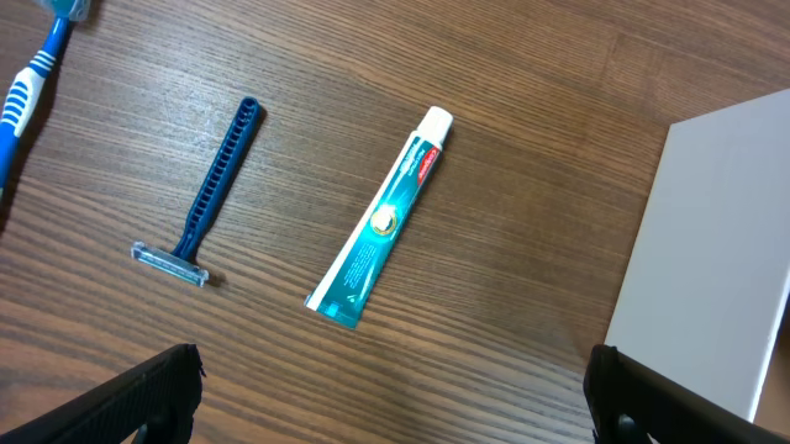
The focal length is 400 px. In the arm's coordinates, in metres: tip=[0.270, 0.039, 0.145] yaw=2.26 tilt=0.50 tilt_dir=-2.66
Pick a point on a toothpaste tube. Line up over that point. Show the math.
Toothpaste tube: pixel (338, 297)
Spot straight below the gripper: (366, 285)
Offset right in the image ≈ -0.016 m
Offset up in the image ≈ -0.007 m
Image right, in the arm's axes = (cos(yaw), sin(yaw)) = (cos(2.26), sin(2.26)) = (-0.636, 0.772)
Image up, in the arm's axes = (-sin(yaw), cos(yaw)) = (-0.772, -0.636)
Move = offset right × image right + offset up × image up = -0.016 × (-0.636, 0.772) + (-0.007) × (-0.772, -0.636) = (0.016, -0.008) m
Goal = tip + move = (0.270, 0.039) + (0.016, -0.008) = (0.286, 0.031) m
Length of the move = √(0.016² + (-0.008)²) = 0.018 m
Lined up before moving (within 0.02 m)? 0.018 < 0.02, so yes
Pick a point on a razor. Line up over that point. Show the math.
Razor: pixel (174, 263)
Spot straight below the gripper: (366, 285)
Offset right in the image ≈ -0.107 m
Offset up in the image ≈ 0.015 m
Image right, in the arm's axes = (cos(yaw), sin(yaw)) = (cos(2.26), sin(2.26)) = (-0.636, 0.772)
Image up, in the arm's axes = (-sin(yaw), cos(yaw)) = (-0.772, -0.636)
Move = offset right × image right + offset up × image up = -0.107 × (-0.636, 0.772) + 0.015 × (-0.772, -0.636) = (0.056, -0.092) m
Goal = tip + move = (0.270, 0.039) + (0.056, -0.092) = (0.326, -0.053) m
Length of the move = √(0.056² + (-0.092)²) = 0.108 m
Lined up before moving (within 0.02 m)? 0.108 ≥ 0.02, so no
